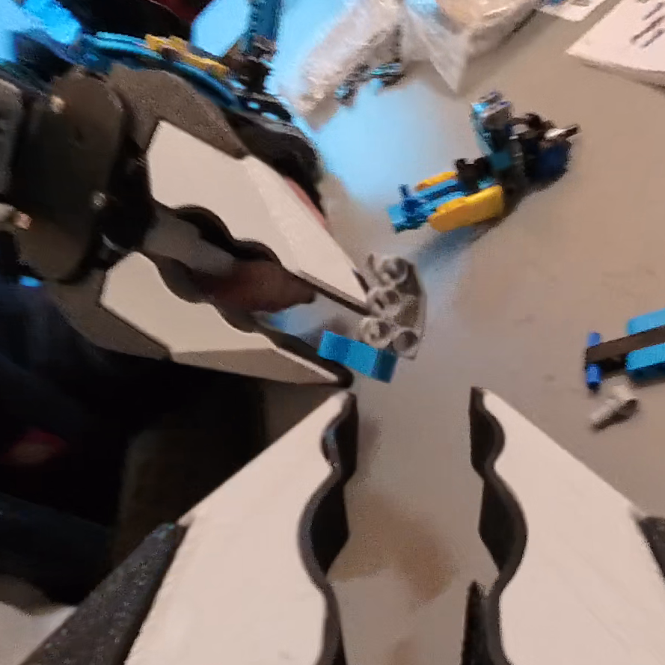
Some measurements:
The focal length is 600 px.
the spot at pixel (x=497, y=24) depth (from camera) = 0.432 metres.
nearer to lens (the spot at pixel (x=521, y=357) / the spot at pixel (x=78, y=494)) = The spot at pixel (x=521, y=357).
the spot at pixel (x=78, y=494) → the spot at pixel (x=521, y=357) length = 0.299 metres.
